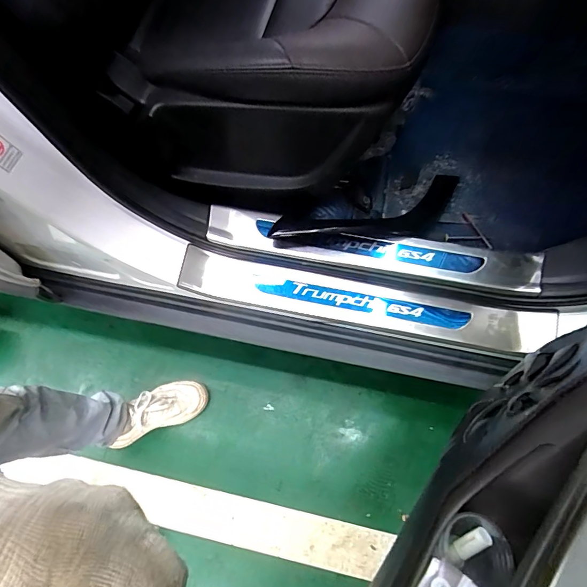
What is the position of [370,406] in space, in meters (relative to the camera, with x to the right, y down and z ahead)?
(0.198, 0.290, 1.001)

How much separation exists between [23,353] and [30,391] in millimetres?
459

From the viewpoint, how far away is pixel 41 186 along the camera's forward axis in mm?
536

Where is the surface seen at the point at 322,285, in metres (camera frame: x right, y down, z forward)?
(0.051, -0.014, 0.702)

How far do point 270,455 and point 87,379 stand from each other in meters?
0.541

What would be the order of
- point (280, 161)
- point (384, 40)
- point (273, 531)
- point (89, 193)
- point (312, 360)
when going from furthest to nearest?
1. point (312, 360)
2. point (273, 531)
3. point (280, 161)
4. point (89, 193)
5. point (384, 40)

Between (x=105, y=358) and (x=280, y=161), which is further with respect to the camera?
(x=105, y=358)

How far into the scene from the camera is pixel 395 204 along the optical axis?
0.796 meters

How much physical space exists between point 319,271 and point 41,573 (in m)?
0.556

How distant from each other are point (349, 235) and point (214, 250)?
0.234 metres

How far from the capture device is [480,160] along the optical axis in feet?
2.674

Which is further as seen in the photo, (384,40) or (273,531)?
(273,531)

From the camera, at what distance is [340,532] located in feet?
2.937

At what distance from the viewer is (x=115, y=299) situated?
31.12 inches

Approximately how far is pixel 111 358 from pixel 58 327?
0.603 ft

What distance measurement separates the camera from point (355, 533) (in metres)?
0.891

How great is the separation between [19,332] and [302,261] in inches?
35.99

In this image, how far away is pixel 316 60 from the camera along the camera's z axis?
0.481m

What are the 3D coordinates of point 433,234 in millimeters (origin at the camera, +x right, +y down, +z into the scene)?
(248, -104, 691)

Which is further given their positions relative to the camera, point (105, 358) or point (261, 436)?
point (105, 358)

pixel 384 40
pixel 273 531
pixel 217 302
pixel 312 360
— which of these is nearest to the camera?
pixel 384 40

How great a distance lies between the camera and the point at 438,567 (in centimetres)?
33.2

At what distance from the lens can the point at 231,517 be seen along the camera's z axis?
910 millimetres
